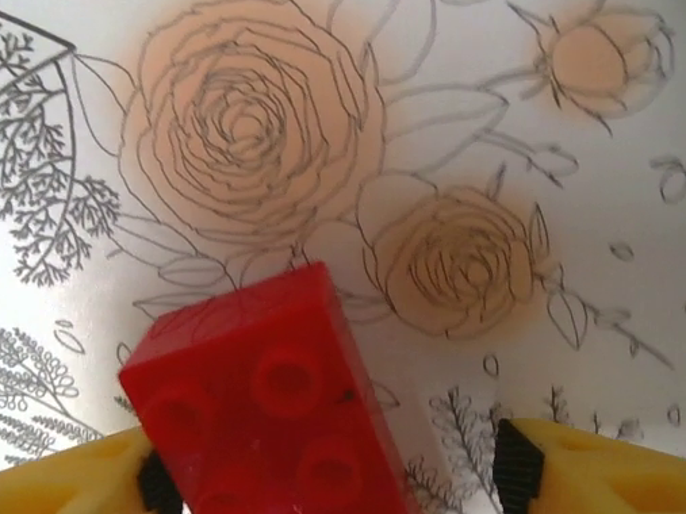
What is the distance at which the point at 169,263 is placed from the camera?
8.9cm

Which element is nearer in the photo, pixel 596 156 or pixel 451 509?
pixel 596 156

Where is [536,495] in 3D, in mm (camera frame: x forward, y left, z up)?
(79, -29, -36)

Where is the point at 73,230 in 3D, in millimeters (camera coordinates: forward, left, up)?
(87, 45, 4)

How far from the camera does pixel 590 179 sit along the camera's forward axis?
0.284ft

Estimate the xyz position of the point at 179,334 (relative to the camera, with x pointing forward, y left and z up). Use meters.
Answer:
(0.080, 0.025, -0.012)

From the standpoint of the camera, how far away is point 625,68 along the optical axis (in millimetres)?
81

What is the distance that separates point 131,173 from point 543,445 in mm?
76

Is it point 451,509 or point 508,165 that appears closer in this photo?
point 508,165

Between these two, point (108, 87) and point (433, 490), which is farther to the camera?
point (433, 490)

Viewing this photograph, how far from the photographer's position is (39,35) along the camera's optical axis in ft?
0.254

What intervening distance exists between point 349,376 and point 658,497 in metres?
0.045

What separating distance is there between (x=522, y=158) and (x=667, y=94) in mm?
24

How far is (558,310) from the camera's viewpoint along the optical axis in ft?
0.307

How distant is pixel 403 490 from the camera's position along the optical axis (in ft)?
0.289

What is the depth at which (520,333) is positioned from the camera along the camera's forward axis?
0.095 metres

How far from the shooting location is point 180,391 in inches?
2.96

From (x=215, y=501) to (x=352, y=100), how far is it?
6.5 centimetres

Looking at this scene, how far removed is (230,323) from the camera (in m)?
0.076

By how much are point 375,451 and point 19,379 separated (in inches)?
2.59

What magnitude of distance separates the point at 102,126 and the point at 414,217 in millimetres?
52
